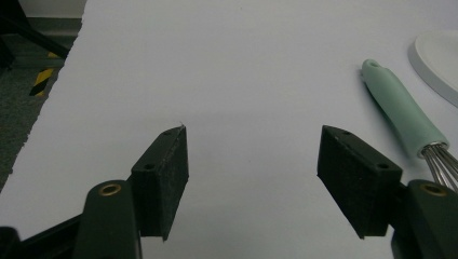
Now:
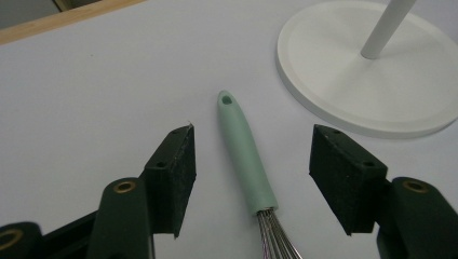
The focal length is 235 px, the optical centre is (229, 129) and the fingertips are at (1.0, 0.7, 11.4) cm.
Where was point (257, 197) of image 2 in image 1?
[422, 135]
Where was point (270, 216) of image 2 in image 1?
[440, 148]
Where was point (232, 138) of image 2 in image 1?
[387, 89]
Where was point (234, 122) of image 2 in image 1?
[389, 77]
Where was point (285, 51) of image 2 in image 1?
[422, 48]
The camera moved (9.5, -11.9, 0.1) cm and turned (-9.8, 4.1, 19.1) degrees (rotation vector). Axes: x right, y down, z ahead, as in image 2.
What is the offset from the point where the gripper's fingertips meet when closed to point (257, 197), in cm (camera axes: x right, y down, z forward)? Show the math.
Same point in image 1: (422, 135)
Lens distortion: small
Without the rotation = (422, 135) rotated by (9.8, -4.1, -19.1) degrees = (386, 36)
Shift in y = 36 - 197 = -161 px
Pixels from centre = 36 - 129 = -93 px
Depth = (focal length * move down - pixels from centre * move ahead) / shift = (235 * (-11.9) - (-93) * 0.1) / (-161) = (-2796.5 - (-9.3)) / (-161) = -2787.2 / (-161) = 17.3 cm
Right of the camera = (x - centre x) * depth / focal length = (257 - 229) * 17.3 / 235 = 2.1 cm
Down from the camera = (y - centre y) * depth / focal length = (197 - 129) * 17.3 / 235 = 5.0 cm
Offset = (right, down, depth) - fingertips = (2.1, 5.0, 17.3) - (1.0, 0.7, 11.4) = (1.1, 4.3, 5.9) cm
Is that point where the fingertips would close? no
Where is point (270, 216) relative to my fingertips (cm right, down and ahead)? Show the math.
Same point in image 1: (440, 148)
Lens distortion: small
Without the rotation = (440, 148) rotated by (9.8, -4.1, -19.1) degrees = (405, 43)
Shift in y = 43 - 216 = -173 px
Pixels from centre = 43 - 129 = -86 px
Depth = (focal length * move down - pixels from centre * move ahead) / shift = (235 * (-11.9) - (-86) * 0.1) / (-173) = (-2796.5 - (-8.6)) / (-173) = -2787.9 / (-173) = 16.1 cm
Right of the camera = (x - centre x) * depth / focal length = (270 - 229) * 16.1 / 235 = 2.8 cm
Down from the camera = (y - centre y) * depth / focal length = (216 - 129) * 16.1 / 235 = 6.0 cm
Offset = (right, down, depth) - fingertips = (2.8, 6.0, 16.1) - (1.0, 0.7, 11.4) = (1.8, 5.3, 4.7) cm
Is that point where the fingertips would close? no
